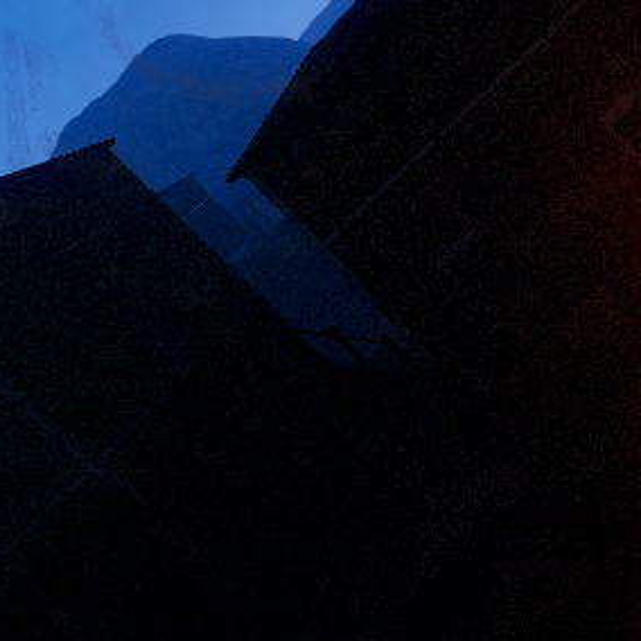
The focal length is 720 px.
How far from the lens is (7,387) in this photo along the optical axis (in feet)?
50.0

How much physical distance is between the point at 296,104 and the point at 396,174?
215cm

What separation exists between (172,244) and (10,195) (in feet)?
14.0

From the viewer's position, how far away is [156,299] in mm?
19372

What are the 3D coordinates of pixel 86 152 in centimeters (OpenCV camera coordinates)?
(-612, -469, 2069)

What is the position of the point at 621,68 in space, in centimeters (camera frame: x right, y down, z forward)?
(499, -420, 1094)

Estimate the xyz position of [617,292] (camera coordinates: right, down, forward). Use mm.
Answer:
(5540, -530, 12742)

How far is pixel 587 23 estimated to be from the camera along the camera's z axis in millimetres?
10808

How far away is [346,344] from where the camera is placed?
16.3 meters

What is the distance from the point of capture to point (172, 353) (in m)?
24.0

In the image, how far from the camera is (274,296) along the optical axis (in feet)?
125

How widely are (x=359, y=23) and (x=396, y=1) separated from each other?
116 centimetres

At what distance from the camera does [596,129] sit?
11493mm

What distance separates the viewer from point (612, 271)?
40.9 feet

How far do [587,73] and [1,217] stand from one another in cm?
1321

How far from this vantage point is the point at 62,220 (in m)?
18.8
